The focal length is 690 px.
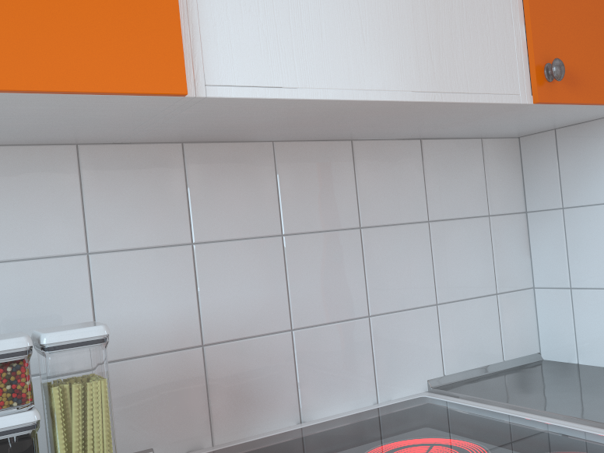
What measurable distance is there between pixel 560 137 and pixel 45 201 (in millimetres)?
1124

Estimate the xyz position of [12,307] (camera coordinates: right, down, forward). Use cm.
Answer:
(-46, 13, 110)

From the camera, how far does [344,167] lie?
56.4 inches

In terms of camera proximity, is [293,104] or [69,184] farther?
[69,184]

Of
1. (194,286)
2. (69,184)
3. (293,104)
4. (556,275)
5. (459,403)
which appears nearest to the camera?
(293,104)

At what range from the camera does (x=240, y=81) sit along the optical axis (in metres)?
0.94

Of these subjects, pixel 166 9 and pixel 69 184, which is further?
pixel 69 184

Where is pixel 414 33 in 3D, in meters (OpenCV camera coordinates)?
(0.18, -0.30, 1.10)

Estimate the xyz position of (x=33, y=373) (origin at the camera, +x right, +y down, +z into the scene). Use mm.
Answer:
(-430, 237, 1105)

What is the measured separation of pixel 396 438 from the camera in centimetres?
116

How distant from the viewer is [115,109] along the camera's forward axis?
36.6 inches

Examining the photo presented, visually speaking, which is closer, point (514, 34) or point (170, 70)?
point (170, 70)

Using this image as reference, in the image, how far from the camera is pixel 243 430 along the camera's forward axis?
4.20ft

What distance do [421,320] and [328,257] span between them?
10.8 inches

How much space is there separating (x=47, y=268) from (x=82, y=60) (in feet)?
1.42

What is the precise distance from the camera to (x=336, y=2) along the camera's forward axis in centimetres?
103

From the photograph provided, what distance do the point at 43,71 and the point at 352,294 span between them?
81cm

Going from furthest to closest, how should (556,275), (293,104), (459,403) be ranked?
(556,275) > (459,403) > (293,104)

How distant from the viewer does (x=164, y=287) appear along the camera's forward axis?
122 cm

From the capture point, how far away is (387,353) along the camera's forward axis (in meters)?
1.46

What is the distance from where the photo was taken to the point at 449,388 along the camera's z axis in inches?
58.0

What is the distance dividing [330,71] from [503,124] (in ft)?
1.88

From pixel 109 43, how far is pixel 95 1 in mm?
51
